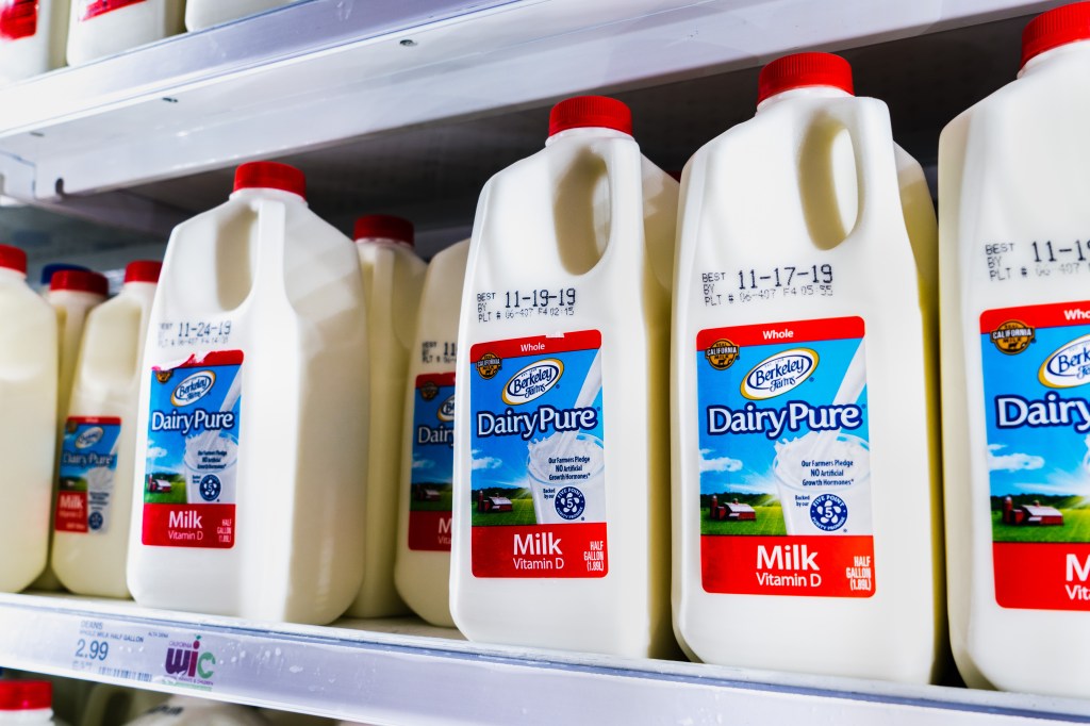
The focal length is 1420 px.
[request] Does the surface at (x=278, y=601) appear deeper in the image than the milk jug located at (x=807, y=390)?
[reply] Yes
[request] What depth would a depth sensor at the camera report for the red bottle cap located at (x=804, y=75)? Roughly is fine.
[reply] About 23 inches
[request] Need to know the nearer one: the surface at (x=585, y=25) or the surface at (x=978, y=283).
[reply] The surface at (x=978, y=283)
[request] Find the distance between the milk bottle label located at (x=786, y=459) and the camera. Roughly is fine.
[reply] About 22 inches
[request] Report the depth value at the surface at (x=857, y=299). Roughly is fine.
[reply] About 22 inches
